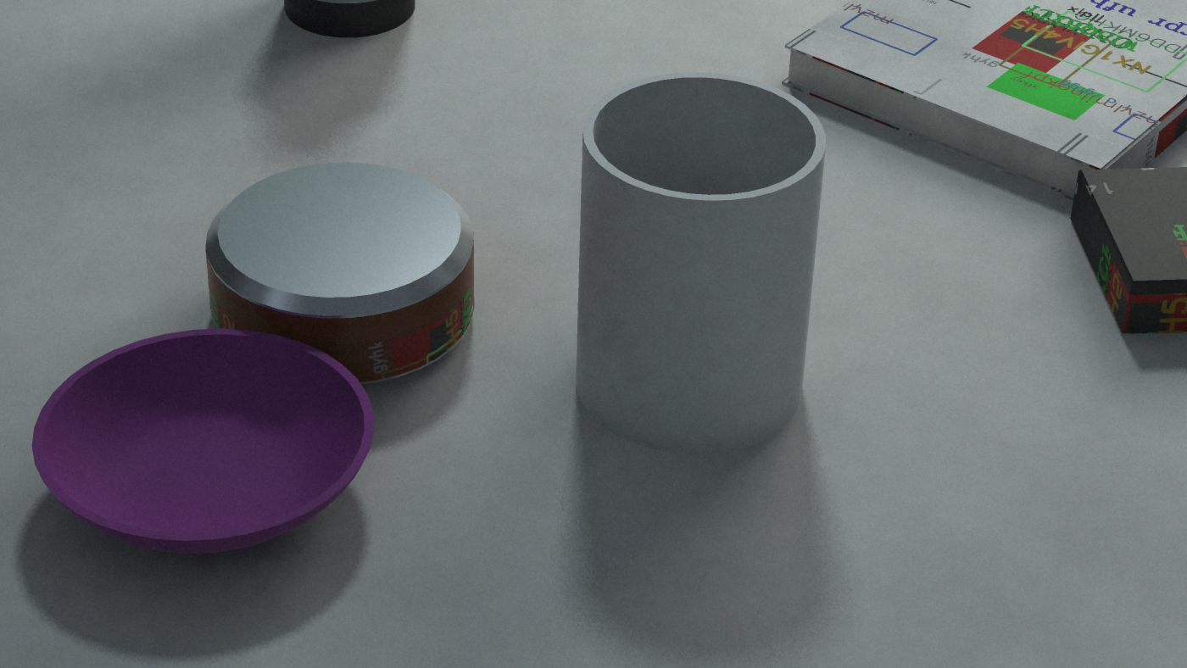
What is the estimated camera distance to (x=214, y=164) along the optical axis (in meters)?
0.86

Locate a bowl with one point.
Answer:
(203, 439)

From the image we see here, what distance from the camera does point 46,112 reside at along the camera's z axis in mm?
887

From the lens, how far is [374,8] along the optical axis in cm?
93.3

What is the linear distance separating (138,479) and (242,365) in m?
0.05

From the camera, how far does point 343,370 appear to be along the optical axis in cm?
72.9

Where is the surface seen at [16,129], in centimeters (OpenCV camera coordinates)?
(-20.9, -7.4, 87.7)

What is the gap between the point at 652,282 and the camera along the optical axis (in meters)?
0.70

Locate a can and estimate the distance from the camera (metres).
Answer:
[346, 266], 0.752 metres

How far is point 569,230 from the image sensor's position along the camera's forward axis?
0.83 meters

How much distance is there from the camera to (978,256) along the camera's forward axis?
828 mm

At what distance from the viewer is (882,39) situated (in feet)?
3.00

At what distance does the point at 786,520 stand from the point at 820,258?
0.455 ft

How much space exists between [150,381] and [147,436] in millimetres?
18

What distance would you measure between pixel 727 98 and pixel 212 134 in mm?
226

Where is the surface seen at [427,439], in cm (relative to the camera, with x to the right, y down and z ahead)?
(-5.1, 3.2, 74.0)

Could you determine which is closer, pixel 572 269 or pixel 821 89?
pixel 572 269

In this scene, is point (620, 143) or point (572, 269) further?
point (572, 269)

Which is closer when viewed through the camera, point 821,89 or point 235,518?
point 235,518
